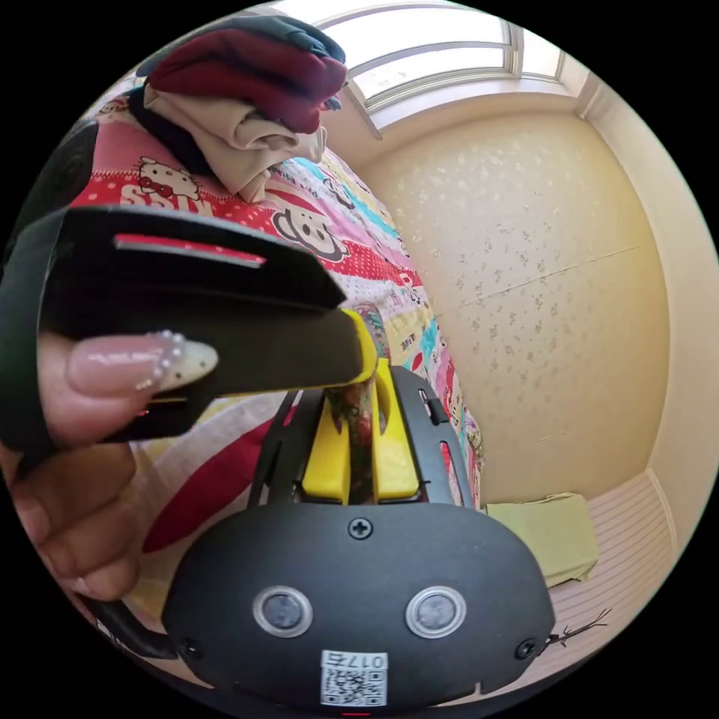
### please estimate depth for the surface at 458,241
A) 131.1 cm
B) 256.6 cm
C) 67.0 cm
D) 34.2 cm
A)

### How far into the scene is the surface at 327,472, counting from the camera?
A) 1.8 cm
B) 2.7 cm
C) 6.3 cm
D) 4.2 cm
C)

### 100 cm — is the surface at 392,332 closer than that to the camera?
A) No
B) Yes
B)

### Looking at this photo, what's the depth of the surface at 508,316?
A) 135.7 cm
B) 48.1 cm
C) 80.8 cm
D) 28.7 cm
A)

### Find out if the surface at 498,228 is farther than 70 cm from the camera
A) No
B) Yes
B)

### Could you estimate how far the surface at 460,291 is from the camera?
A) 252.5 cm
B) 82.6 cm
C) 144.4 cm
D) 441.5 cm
C)

